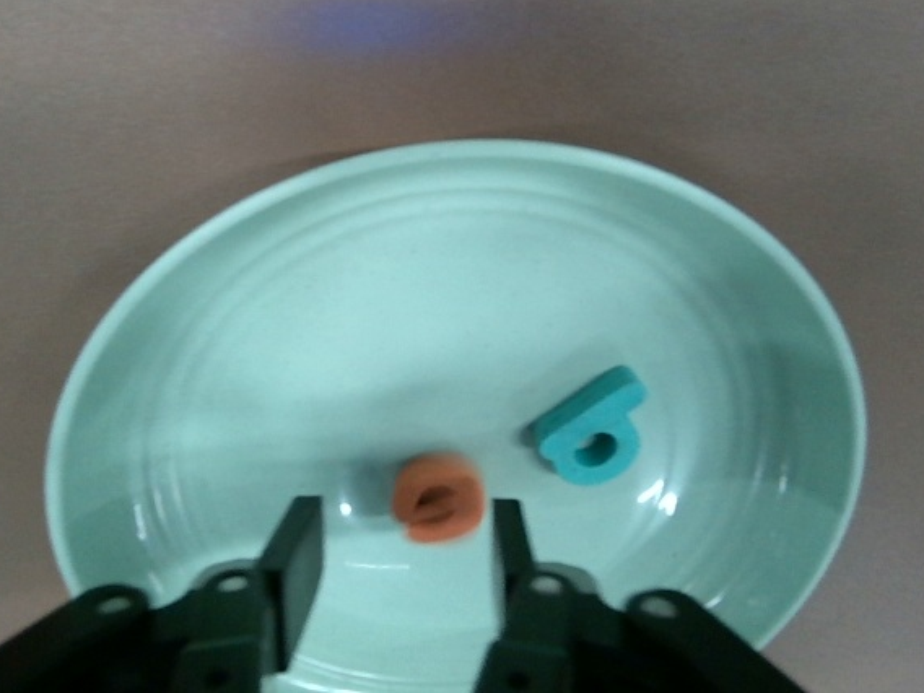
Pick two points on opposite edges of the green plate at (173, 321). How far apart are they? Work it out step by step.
Physical size ≈ 18.4 cm
Edges: (54, 416), (866, 416)
Size in pixels = 866 − 54 = 812 px
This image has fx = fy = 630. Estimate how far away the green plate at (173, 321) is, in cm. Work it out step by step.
Depth = focal length × physical size ÷ size in pixels = 630 × 18.4 ÷ 812 = 14.3 cm
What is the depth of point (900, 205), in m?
0.155
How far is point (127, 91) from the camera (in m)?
0.132
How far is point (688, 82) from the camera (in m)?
0.139
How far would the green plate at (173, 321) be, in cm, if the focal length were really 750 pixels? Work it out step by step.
Depth = focal length × physical size ÷ size in pixels = 750 × 18.4 ÷ 812 = 17.0 cm
